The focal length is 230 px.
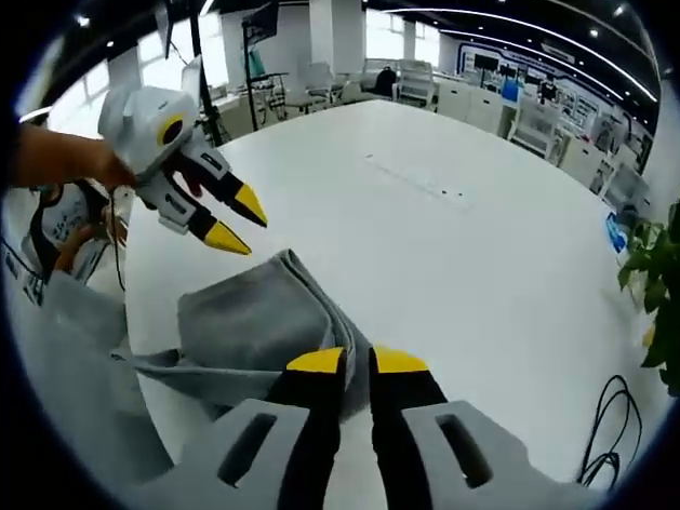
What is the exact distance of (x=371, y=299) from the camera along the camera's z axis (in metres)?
0.260

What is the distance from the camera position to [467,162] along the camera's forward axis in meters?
0.478

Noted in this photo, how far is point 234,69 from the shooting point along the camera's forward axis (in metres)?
2.836

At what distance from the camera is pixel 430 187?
404 mm

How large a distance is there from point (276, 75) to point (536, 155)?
2.540 meters

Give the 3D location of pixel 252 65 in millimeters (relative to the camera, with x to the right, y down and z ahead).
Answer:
(-741, -1530, 1278)

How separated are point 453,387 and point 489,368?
48 millimetres

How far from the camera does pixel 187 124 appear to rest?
135 mm

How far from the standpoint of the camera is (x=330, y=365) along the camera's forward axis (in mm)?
87

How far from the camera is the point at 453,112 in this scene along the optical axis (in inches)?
79.15

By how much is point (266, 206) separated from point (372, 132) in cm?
42.7

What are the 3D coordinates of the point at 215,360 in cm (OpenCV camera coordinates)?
(-12.1, 10.2, 18.1)

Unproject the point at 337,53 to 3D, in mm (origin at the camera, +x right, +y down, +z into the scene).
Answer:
(-95, -3733, 3017)

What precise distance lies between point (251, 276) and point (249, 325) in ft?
0.207

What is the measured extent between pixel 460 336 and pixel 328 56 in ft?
15.492

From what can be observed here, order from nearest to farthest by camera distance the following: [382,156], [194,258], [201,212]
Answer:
[201,212] → [194,258] → [382,156]

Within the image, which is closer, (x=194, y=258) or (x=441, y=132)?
(x=194, y=258)

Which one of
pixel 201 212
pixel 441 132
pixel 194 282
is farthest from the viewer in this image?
pixel 441 132

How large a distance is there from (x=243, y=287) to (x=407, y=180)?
352mm

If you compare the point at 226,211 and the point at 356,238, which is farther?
the point at 226,211

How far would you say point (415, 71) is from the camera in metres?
1.987

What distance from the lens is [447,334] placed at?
0.729 ft

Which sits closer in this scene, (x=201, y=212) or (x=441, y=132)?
(x=201, y=212)
